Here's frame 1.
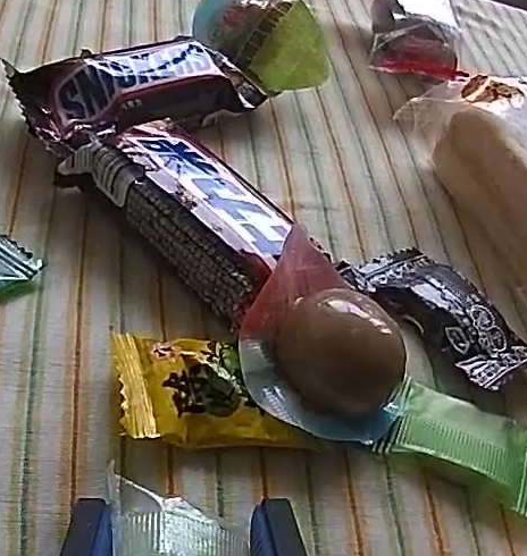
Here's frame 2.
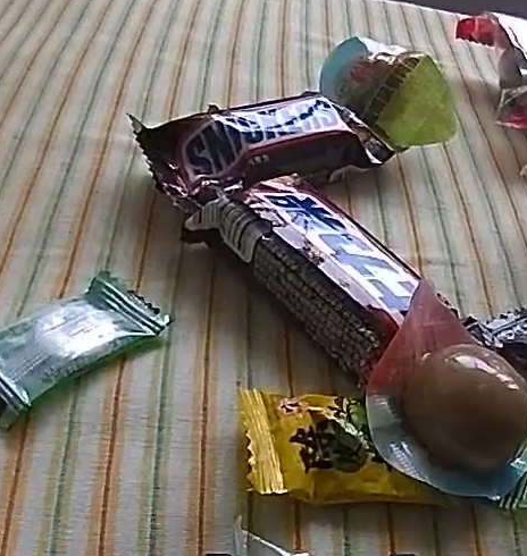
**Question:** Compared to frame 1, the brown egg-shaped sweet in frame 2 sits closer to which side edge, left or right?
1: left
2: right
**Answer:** 2

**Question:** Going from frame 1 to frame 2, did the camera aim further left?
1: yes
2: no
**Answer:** 1

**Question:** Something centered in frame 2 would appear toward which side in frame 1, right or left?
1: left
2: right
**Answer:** 1

